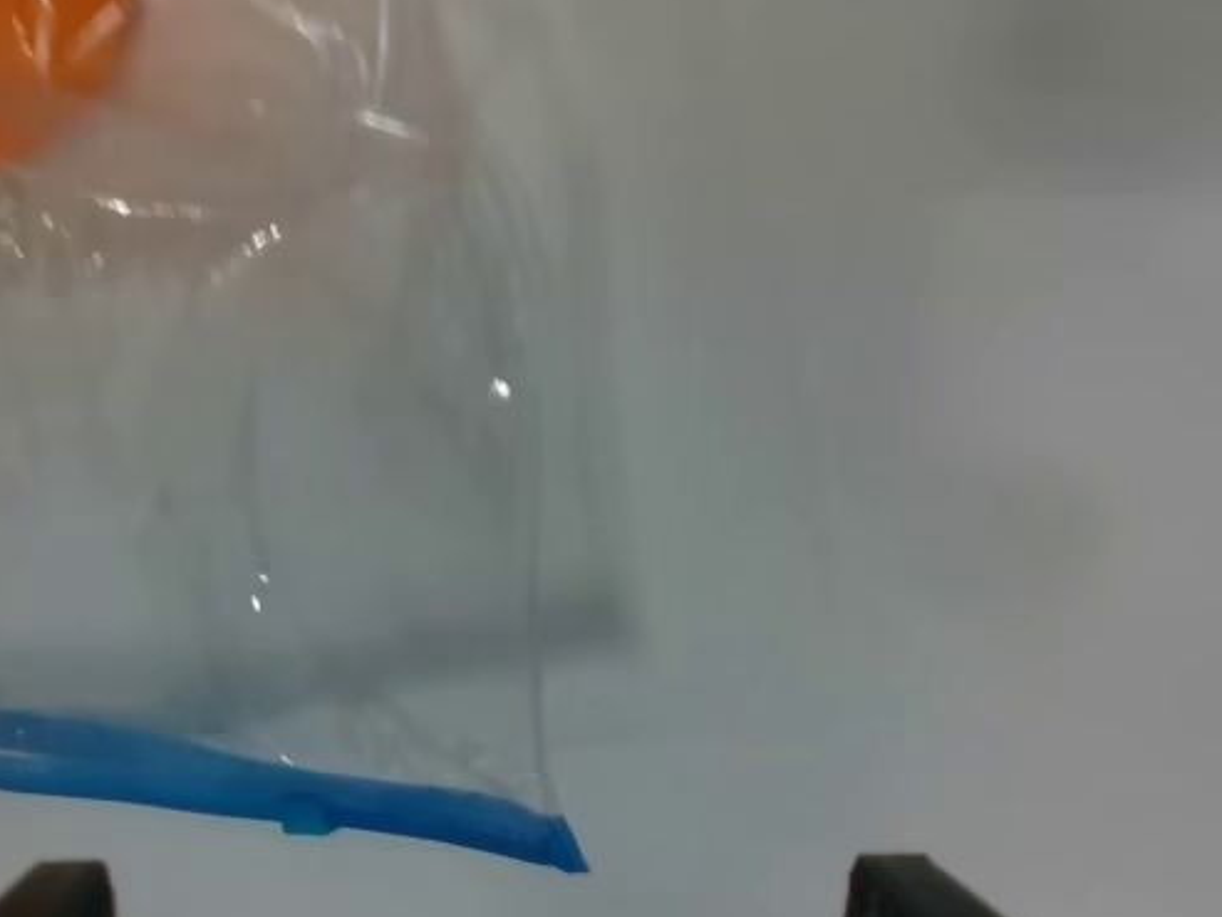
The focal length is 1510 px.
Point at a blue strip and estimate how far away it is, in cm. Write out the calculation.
Location: (234, 786)
Endpoints: (133, 801), (143, 733)
Size in the image = sqrt((143 - 133)^2 + (801 - 733)^2) = 69 px
Physical size ≈ 1.4 cm
Depth = focal length * physical size / size in the image = 1510 * 1.4 / 69 = 30.6 cm
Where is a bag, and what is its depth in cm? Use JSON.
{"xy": [90, 439], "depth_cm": 29.4}
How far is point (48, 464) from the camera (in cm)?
30.2
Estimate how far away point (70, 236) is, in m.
0.293
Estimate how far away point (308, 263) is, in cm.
26.1
